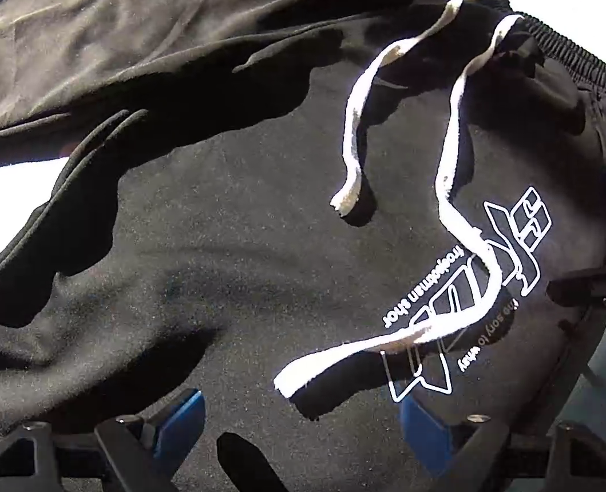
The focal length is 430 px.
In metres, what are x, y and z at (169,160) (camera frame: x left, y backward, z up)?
(0.068, -0.210, 0.045)

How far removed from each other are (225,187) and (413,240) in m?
0.10

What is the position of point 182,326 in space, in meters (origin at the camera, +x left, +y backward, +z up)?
(0.051, -0.174, -0.033)

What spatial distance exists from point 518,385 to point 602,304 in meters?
0.06

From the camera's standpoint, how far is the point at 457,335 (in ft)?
0.61

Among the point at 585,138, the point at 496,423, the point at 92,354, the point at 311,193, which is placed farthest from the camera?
the point at 585,138

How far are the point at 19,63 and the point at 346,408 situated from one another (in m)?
0.32

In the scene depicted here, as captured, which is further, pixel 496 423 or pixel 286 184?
pixel 286 184

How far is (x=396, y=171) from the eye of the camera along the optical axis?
220 mm

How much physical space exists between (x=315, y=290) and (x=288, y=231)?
0.103 ft

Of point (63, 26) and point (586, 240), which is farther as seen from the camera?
point (63, 26)

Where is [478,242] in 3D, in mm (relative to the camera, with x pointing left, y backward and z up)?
(-86, -199, 3)

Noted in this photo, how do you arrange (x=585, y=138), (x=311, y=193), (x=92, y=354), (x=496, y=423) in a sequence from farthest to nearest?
(x=585, y=138)
(x=311, y=193)
(x=92, y=354)
(x=496, y=423)

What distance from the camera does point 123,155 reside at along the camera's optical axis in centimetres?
20.5

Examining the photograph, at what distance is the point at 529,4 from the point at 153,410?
1.616 ft

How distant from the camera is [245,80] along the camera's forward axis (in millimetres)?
231

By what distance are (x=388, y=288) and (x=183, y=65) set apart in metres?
0.16

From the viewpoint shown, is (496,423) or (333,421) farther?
(333,421)

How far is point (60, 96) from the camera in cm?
21.1

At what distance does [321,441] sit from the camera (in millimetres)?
160

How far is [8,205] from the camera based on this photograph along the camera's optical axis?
0.19 meters

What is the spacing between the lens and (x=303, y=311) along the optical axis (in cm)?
18.2

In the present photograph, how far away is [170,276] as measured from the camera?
0.18m
